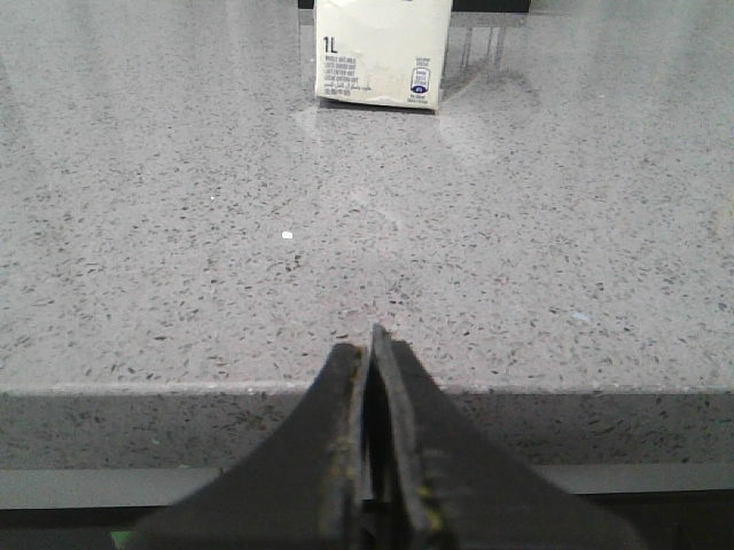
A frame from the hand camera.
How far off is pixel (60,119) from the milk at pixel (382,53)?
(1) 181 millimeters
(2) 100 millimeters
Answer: 1
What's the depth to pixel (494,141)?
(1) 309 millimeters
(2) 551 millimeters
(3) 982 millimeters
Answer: 1
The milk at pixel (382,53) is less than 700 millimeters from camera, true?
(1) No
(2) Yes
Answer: 2
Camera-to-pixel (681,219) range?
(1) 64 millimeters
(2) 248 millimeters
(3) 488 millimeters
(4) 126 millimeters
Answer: 2
